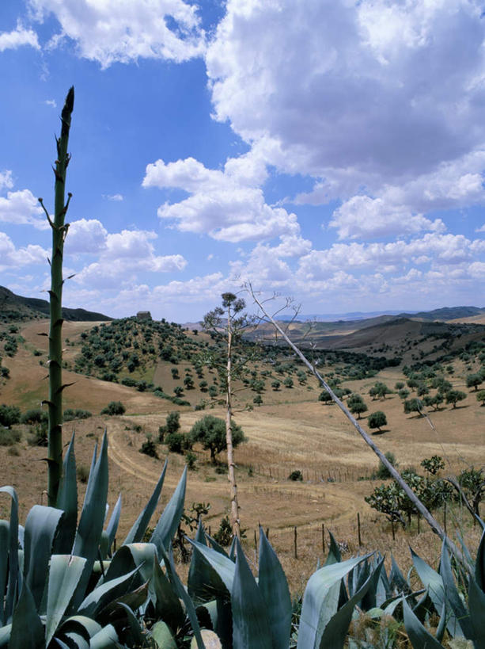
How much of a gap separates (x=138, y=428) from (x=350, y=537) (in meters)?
27.8

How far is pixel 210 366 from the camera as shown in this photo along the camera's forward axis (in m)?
11.0

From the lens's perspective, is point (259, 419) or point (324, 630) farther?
point (259, 419)

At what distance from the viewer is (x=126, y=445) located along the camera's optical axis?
33.2 m

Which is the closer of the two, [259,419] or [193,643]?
[193,643]

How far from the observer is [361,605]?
270 cm

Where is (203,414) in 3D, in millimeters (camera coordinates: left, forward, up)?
(4623, 48219, -10755)

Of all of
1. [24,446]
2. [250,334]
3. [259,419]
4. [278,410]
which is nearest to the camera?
[250,334]

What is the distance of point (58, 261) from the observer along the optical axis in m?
2.21

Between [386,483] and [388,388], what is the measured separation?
3993 cm

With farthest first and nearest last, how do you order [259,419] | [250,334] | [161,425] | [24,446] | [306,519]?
[259,419], [161,425], [24,446], [306,519], [250,334]

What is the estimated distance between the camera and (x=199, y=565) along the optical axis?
7.84 feet

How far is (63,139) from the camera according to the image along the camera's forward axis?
90.0 inches

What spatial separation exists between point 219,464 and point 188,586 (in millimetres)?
31586

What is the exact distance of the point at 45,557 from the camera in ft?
6.98

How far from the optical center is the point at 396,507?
55.9 feet

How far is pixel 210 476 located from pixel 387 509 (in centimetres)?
1469

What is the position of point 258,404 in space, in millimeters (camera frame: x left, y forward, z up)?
(-2549, 65125, -12870)

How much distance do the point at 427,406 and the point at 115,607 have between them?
55.8 meters

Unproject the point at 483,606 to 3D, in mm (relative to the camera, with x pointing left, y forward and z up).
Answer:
(-1114, 1873, -1305)

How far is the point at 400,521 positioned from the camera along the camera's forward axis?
17578 millimetres

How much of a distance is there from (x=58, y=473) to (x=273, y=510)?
71.6 feet

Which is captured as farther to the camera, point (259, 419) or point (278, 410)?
point (278, 410)
